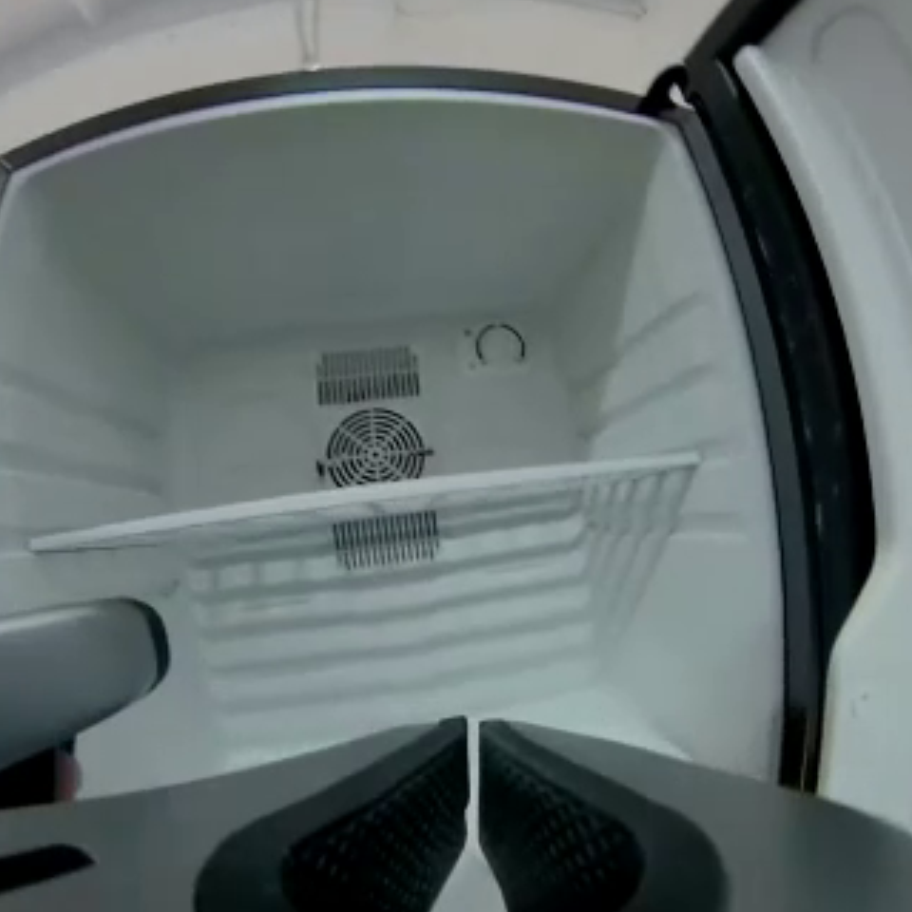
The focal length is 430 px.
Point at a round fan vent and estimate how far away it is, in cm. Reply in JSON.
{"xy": [369, 448], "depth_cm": 37.1}
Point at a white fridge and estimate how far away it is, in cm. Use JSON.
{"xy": [383, 314], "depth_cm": 37.7}
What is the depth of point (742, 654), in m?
0.22
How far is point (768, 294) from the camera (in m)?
0.17
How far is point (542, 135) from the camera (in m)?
0.21
